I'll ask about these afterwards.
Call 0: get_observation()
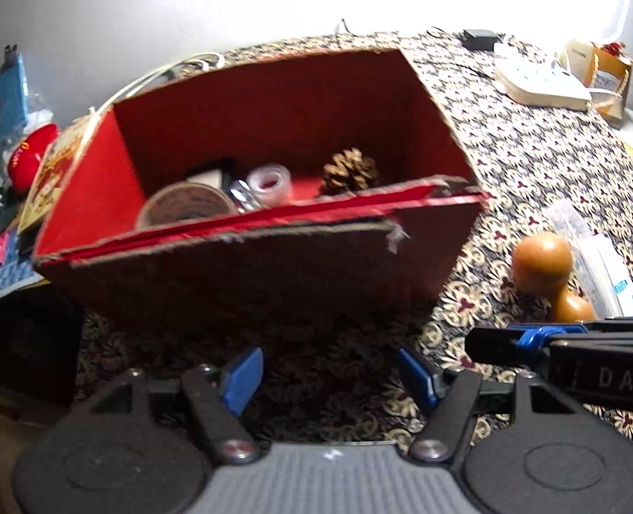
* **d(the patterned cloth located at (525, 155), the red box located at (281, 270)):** 0.340 m
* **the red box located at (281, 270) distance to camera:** 0.187 m
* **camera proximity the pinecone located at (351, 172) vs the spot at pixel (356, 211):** the spot at pixel (356, 211)
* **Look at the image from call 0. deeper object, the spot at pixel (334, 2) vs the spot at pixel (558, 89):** the spot at pixel (334, 2)
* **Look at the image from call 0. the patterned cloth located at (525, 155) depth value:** 0.334 m
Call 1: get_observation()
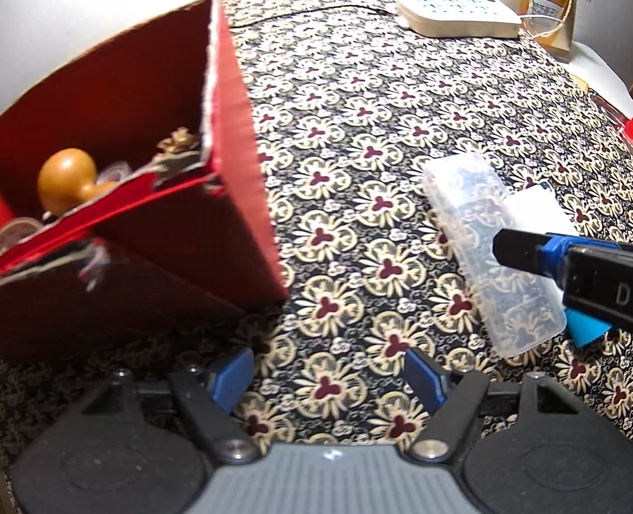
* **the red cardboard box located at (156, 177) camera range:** 0.099 m
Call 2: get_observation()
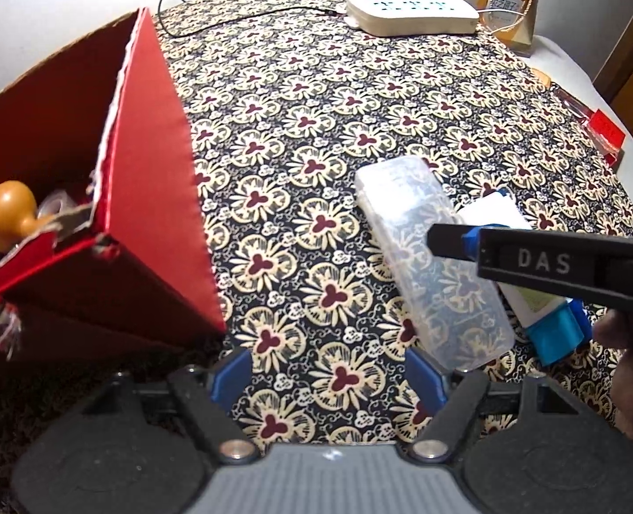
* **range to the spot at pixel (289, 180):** 0.238 m
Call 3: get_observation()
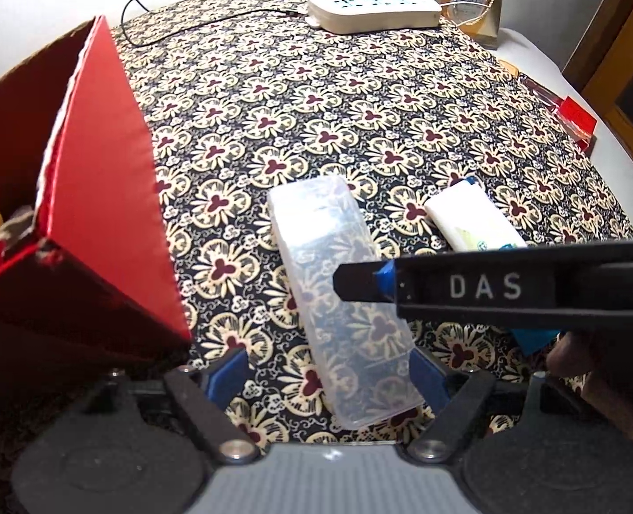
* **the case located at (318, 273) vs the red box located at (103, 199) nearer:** the red box
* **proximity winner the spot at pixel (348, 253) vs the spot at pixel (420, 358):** the spot at pixel (420, 358)
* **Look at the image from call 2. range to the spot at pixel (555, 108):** 0.280 m
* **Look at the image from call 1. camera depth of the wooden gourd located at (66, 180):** 0.200 m
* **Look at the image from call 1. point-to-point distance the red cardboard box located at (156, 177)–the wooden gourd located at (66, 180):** 0.180 m
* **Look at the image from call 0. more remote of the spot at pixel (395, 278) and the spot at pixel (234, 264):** the spot at pixel (395, 278)
